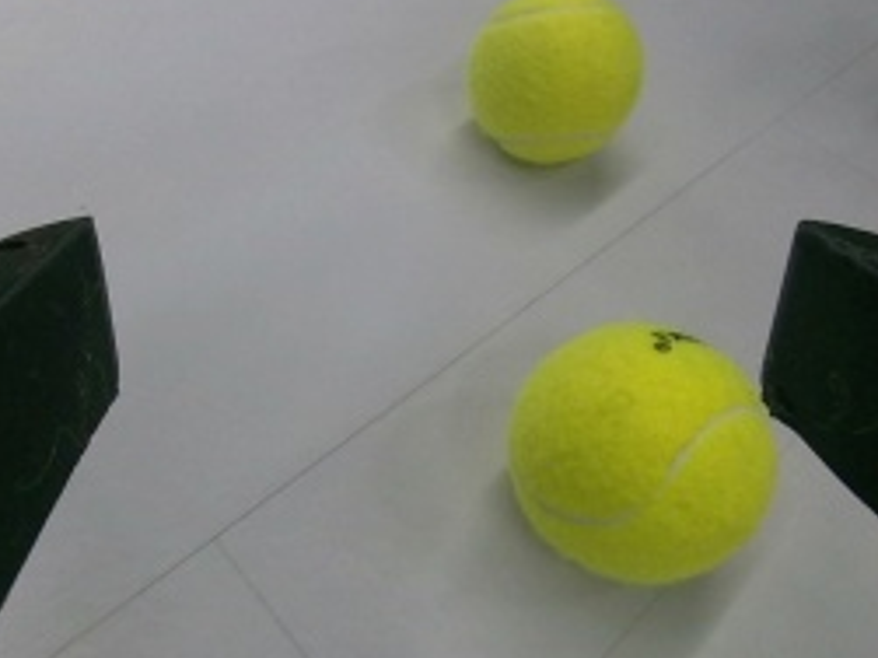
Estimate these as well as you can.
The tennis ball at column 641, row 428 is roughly 0.062 m across.
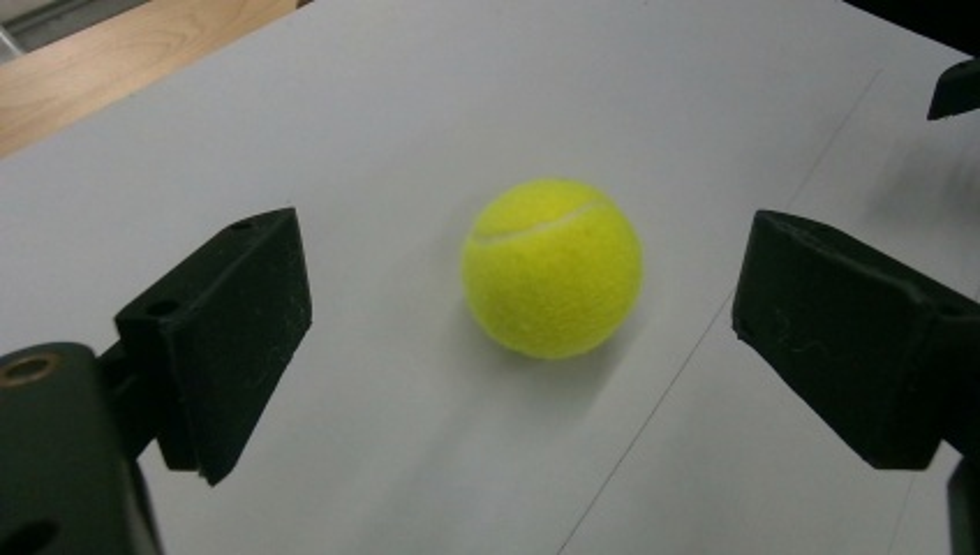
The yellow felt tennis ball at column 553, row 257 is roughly 0.062 m across.
